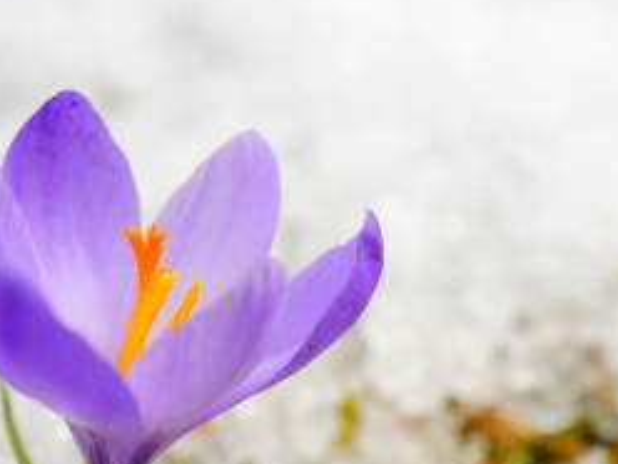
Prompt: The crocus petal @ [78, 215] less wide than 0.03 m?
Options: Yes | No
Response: Yes

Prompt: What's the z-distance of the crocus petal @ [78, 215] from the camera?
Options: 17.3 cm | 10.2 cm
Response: 17.3 cm

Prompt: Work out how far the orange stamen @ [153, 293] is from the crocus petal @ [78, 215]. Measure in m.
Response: 0.015 m

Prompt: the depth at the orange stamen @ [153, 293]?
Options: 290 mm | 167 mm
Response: 167 mm

